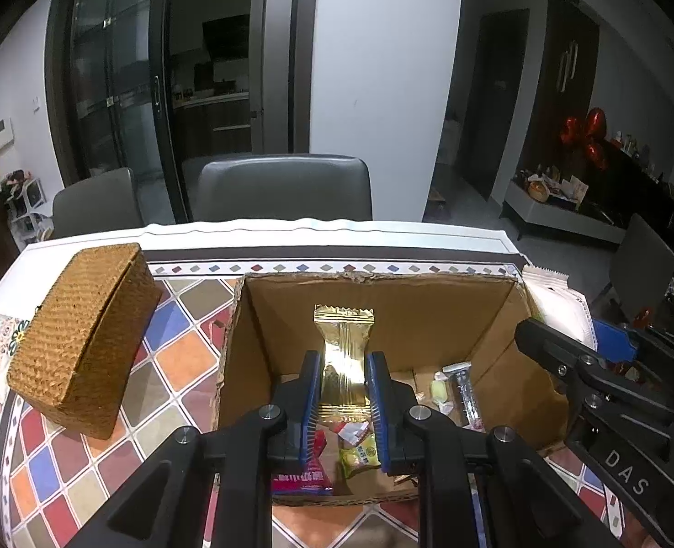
closer: the spot at pixel 322,46 or the spot at pixel 432,459:
The spot at pixel 432,459
depth of the spot at pixel 361,467:
210 millimeters
the spot at pixel 296,145 depth (from camera):
1141 millimeters
the spot at pixel 231,255 depth from viewpoint:
456 millimeters
